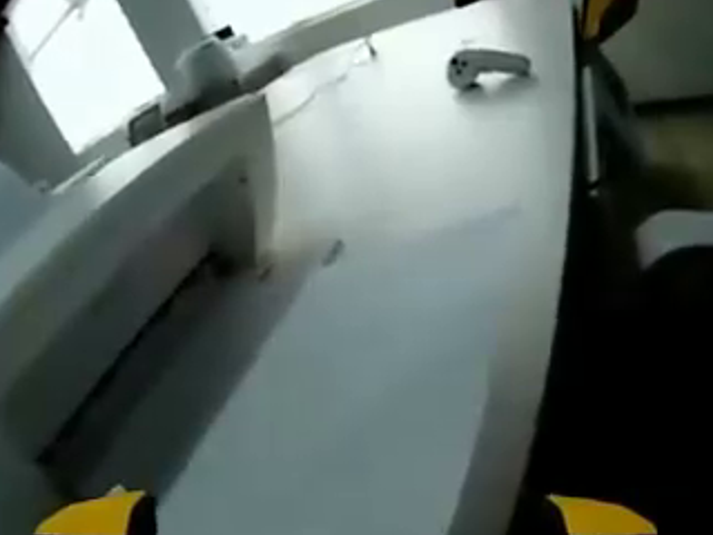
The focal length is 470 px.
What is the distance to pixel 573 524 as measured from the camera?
0.081 meters

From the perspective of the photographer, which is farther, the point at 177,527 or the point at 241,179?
the point at 241,179

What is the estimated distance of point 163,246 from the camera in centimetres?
34.7

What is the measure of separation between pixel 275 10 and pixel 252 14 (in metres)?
0.157

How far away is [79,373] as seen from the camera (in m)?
0.290

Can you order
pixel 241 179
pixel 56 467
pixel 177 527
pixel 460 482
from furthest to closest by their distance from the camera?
1. pixel 241 179
2. pixel 56 467
3. pixel 177 527
4. pixel 460 482

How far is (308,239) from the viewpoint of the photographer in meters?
0.449

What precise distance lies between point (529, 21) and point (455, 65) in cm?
50.4

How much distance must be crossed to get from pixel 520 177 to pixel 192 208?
275 mm

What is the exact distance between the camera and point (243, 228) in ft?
1.306

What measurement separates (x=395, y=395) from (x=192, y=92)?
8.672 feet

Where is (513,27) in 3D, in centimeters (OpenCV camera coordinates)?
(36.8, -55.7, 95.1)

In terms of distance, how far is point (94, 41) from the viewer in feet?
9.916

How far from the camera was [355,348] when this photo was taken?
232 mm

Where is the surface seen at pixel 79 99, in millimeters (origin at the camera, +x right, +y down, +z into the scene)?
(-2443, -1527, 3474)

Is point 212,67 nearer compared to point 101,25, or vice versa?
point 212,67

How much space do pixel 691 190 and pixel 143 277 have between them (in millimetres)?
1858

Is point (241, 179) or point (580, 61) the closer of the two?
point (241, 179)

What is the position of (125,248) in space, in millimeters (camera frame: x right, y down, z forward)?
(-138, -12, 259)

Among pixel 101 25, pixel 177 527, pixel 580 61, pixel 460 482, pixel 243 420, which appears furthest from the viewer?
pixel 101 25

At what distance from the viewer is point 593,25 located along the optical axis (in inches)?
7.55

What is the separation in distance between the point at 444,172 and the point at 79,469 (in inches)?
15.97

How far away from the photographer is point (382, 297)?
0.256m
